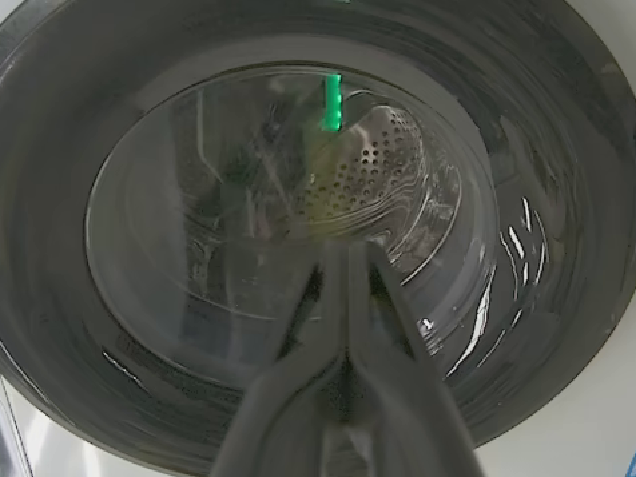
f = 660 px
<question>What's the z-distance of point [215, 303] from the camera? Tell me briefly.</question>
<answer>Depth: 538 mm.</answer>
<question>Work out which of point [181, 205] and point [414, 91] is closer to the camera. Tell me briefly.</question>
<answer>Going with point [414, 91].</answer>
<question>Depth-wise, how much farther is point [146, 358] than point [548, 146]? Tell me briefly.</question>
<answer>My estimate is 118 mm.</answer>
<question>Give the depth of point [528, 2] relative to the camera. Tell me briefly.</question>
<answer>330 mm.</answer>
<question>I'd like the distance from the camera to point [87, 291]. Tell me briefly.</question>
<answer>Point [87, 291] sits about 463 mm away.</answer>
<question>Determine the distance from point [548, 146] to point [87, 291]. Tell me briefly.</question>
<answer>approx 317 mm</answer>
